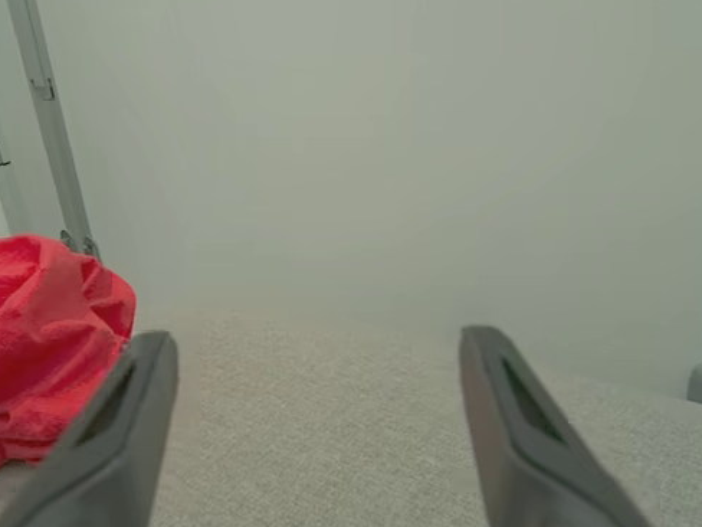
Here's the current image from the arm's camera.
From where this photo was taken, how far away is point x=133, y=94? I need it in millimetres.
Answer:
approx. 1022 mm
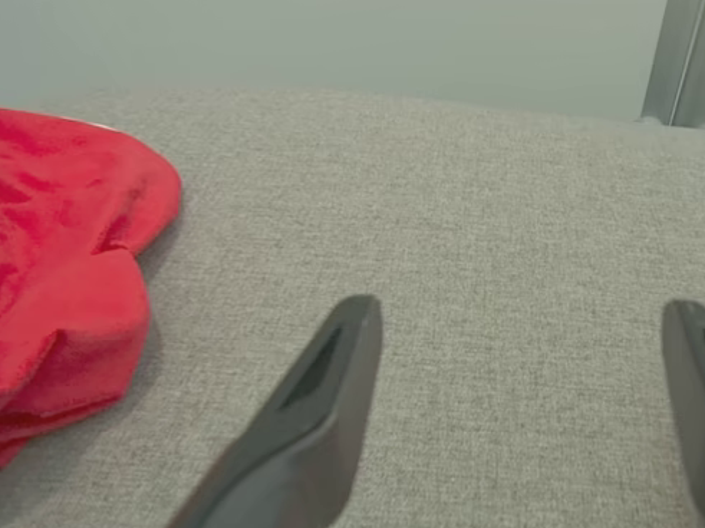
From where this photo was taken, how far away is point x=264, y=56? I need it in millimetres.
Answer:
approx. 727 mm
